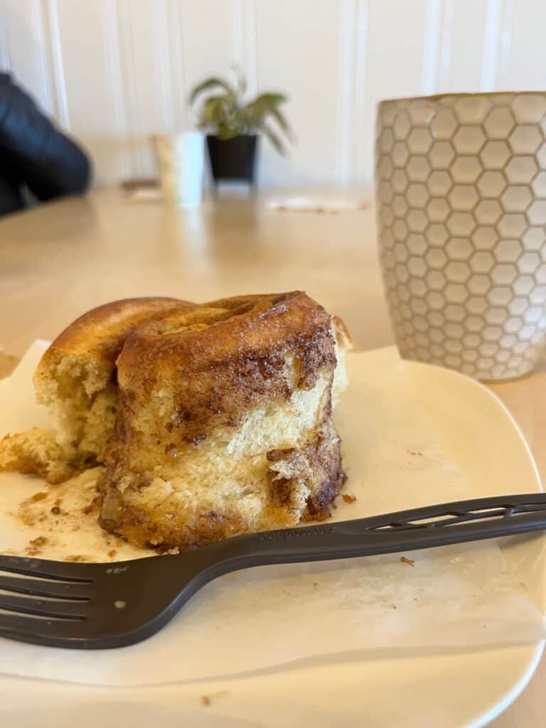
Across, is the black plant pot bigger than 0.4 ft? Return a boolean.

False

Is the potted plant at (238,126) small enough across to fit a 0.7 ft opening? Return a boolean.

True

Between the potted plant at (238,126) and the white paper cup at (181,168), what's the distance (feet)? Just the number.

0.6

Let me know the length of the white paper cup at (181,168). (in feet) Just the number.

0.3

